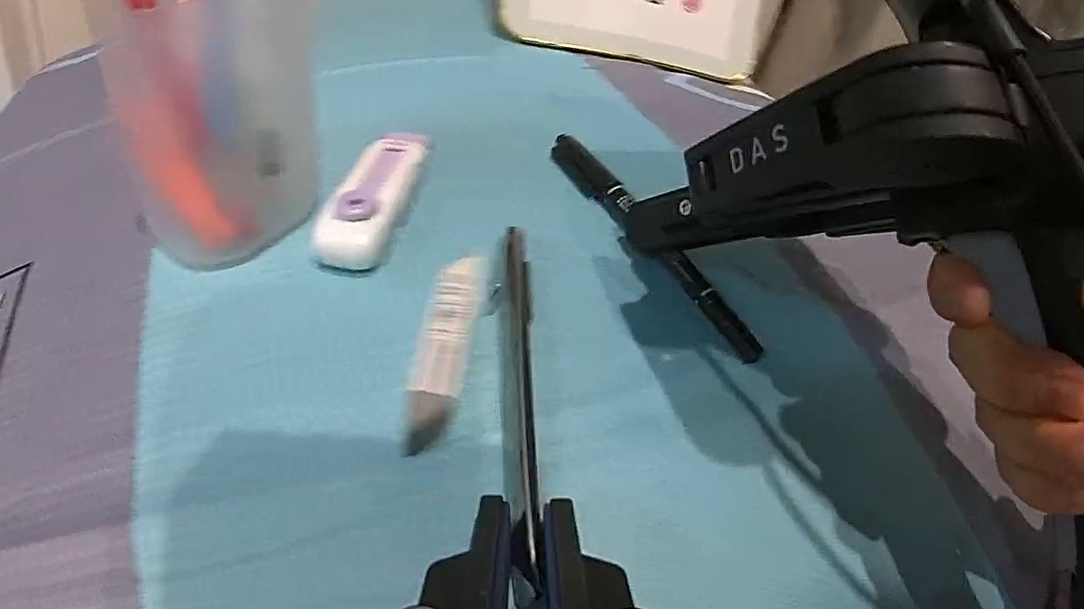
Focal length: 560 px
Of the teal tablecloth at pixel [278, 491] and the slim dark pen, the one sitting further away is the slim dark pen.
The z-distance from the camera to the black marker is seven inches.
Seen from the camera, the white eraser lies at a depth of six inches.
